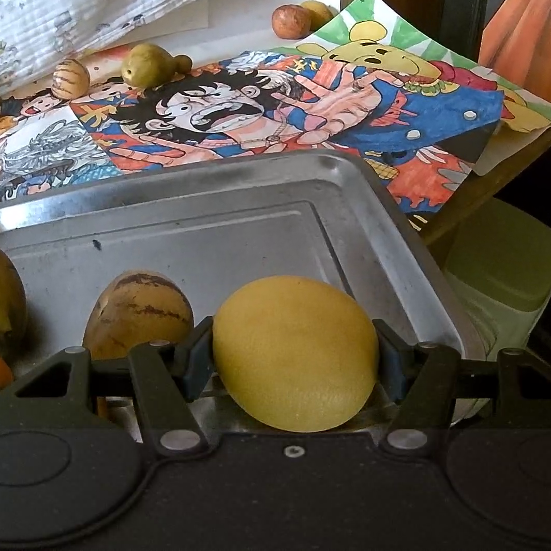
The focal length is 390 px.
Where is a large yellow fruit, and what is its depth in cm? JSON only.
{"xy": [294, 346], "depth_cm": 10.7}
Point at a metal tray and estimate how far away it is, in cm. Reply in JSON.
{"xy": [217, 227], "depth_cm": 23.5}
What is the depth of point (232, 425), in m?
0.13
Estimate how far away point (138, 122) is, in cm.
35.3
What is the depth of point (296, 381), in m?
0.10
